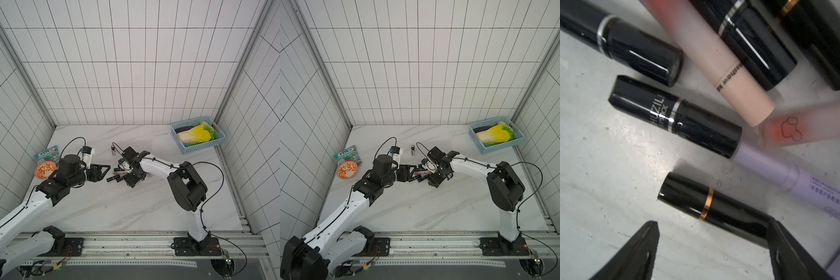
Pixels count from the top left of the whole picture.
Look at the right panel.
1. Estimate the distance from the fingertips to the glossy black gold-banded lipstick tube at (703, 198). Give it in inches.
about 0.7 inches
